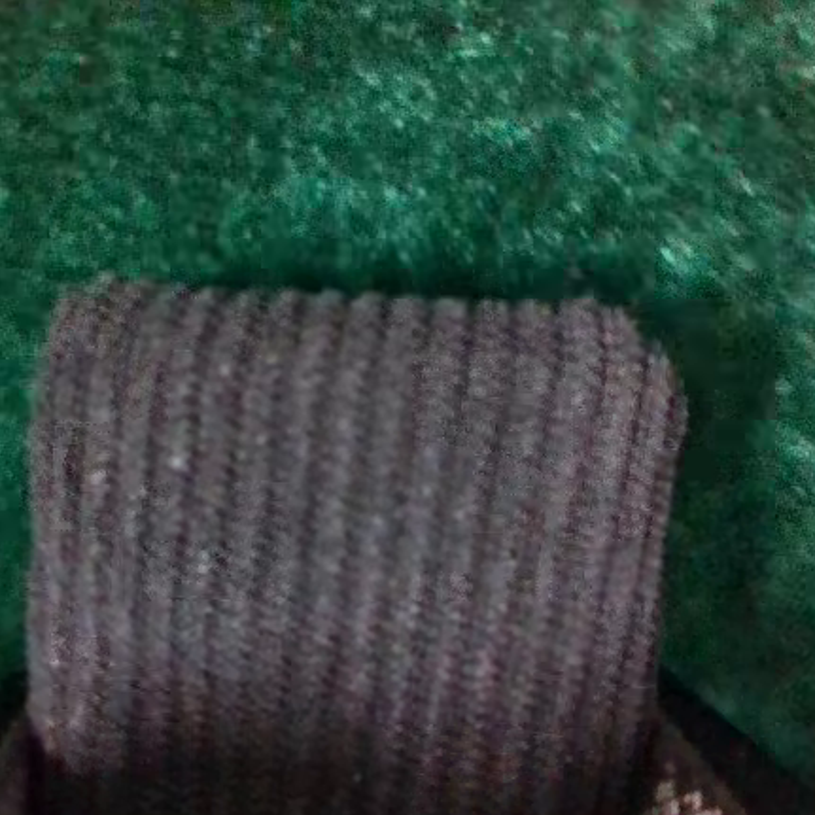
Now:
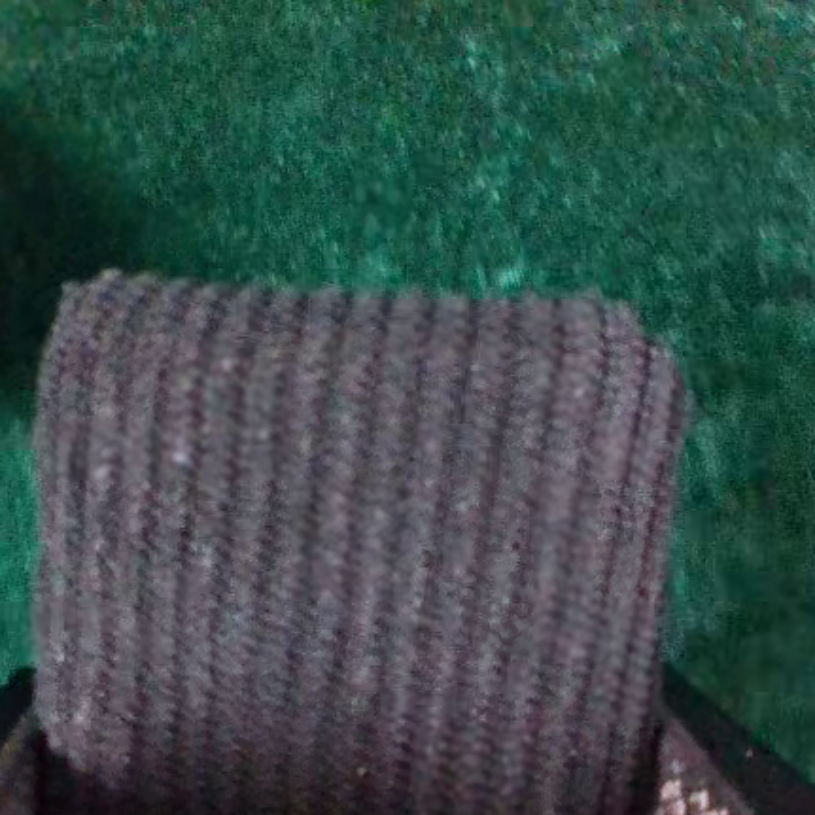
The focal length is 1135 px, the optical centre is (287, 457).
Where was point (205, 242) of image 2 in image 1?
hidden
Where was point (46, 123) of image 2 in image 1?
out of view
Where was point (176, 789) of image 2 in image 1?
moved
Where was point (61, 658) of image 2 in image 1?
moved
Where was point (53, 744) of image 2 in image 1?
moved
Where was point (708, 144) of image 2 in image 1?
out of view
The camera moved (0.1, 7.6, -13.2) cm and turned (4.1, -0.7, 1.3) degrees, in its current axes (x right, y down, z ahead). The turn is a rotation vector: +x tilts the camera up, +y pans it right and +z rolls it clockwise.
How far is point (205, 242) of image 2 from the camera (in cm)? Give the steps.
Same point in image 1: hidden, so can't triangulate
Estimated depth ≈ 26.0 cm
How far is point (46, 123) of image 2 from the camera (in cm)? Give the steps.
Same point in image 1: out of view, so can't triangulate
Estimated depth ≈ 25.7 cm
